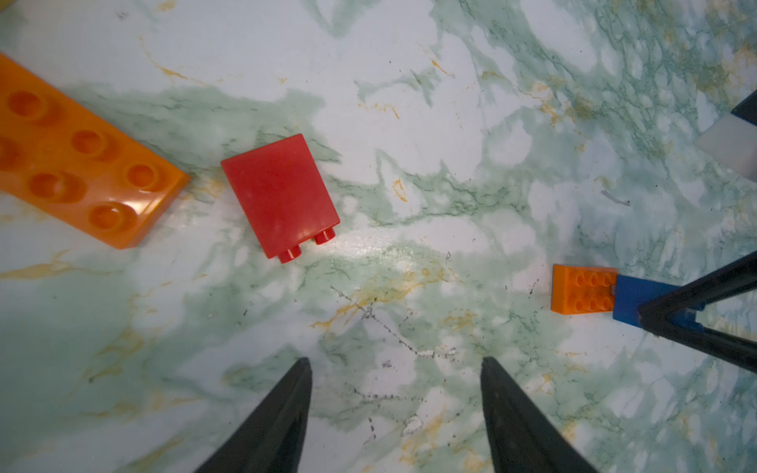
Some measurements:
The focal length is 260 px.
Would turning the camera right swing it away from or toward the small orange plate at (582,288)?
A: toward
B: away from
Answer: A: toward
Suppose the robot picks up the red brick at (280,196), then the blue brick at (639,300). Which way does its hand move between the picks, left or right?
A: right
B: left
Answer: A: right
Reading the objects left to right like words in a sentence, does the blue brick at (639,300) come before or after the red brick at (280,196)?
A: after
B: before
Answer: A: after
Suppose the photo fades out column by column, beginning on the left. Is the small orange plate at (582,288) gone before the middle of the picture?
A: yes
B: no
Answer: B: no
